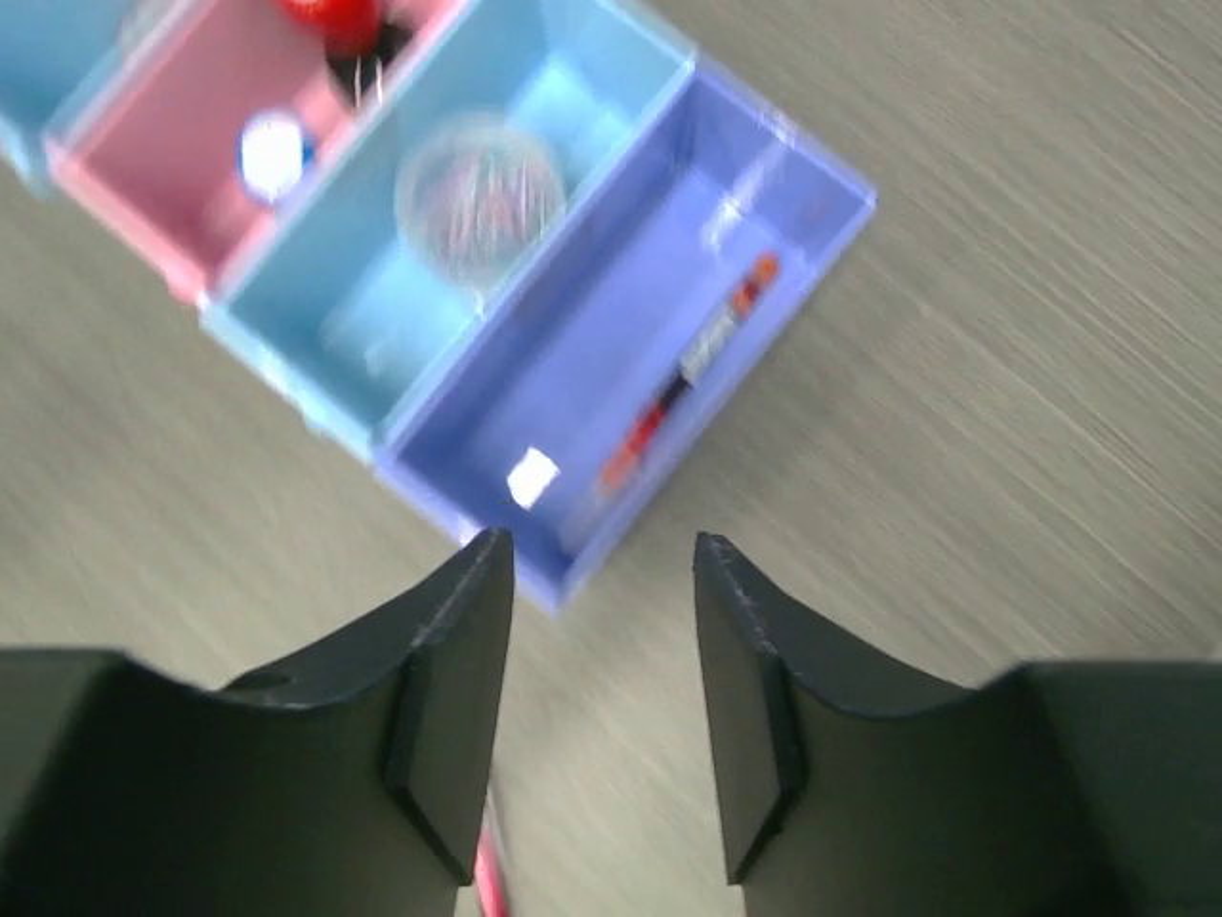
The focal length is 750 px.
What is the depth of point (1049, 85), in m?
0.31
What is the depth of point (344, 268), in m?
0.29
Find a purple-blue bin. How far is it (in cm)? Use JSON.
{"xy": [722, 182], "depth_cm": 30.0}
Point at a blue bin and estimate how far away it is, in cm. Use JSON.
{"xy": [340, 316], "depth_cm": 30.9}
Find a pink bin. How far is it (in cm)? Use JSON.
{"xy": [149, 163], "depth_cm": 27.7}
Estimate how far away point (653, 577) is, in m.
0.30
